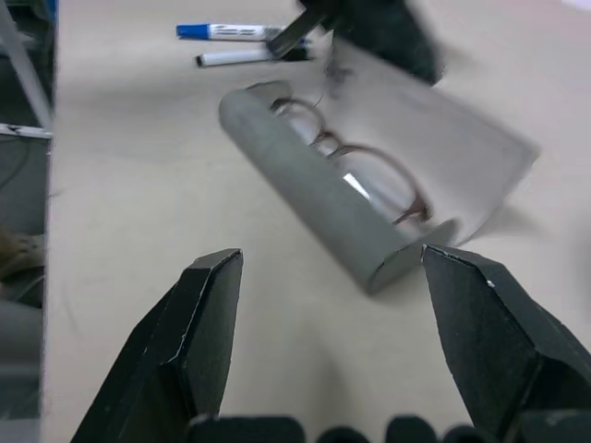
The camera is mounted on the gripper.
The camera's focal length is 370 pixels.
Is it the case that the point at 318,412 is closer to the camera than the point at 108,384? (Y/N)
N
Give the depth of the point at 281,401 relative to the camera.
about 13.0 cm
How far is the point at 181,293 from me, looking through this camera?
about 7.3 cm
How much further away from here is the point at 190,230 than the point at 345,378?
about 4.4 cm
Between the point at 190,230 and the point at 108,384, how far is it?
about 12.8 cm
